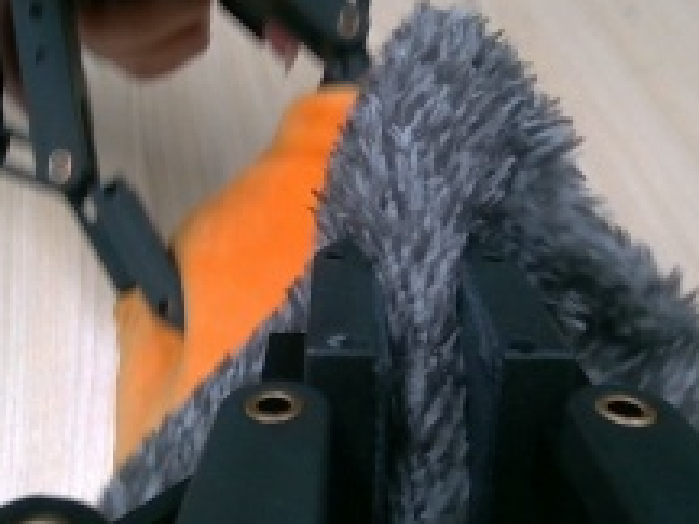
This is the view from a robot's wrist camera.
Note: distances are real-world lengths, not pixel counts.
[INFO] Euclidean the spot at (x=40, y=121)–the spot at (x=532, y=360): 115 mm
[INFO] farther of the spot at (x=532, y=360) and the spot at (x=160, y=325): the spot at (x=160, y=325)
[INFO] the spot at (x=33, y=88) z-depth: 143 mm
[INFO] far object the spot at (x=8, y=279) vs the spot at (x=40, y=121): the spot at (x=8, y=279)
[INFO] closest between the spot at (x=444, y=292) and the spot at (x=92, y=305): the spot at (x=444, y=292)
